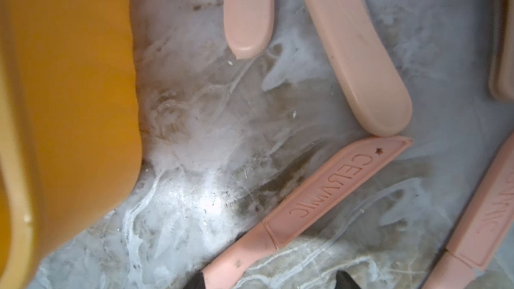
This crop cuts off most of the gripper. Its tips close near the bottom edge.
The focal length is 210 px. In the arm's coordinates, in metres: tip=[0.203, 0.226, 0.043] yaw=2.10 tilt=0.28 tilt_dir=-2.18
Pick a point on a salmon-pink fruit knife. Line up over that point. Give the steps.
Salmon-pink fruit knife: pixel (503, 180)
Where the gripper would land: (278, 251)
Gap right in the image ≈ 0.108 m
Gap up in the image ≈ 0.042 m
Image right, in the arm's axes = (cos(yaw), sin(yaw)) = (cos(2.10), sin(2.10)) = (-0.505, 0.863)
Image up, in the arm's axes = (-sin(yaw), cos(yaw)) = (-0.863, -0.505)
Move = gap right × image right + gap up × image up = 0.108 × (-0.505, 0.863) + 0.042 × (-0.863, -0.505) = (-0.091, 0.072) m
Target = tip + move = (0.203, 0.226) + (-0.091, 0.072) = (0.112, 0.298) m
Length of the move = √((-0.091)² + 0.072²) = 0.116 m
Lined up already (within 0.02 m)? 0.116 ≥ 0.02, so no
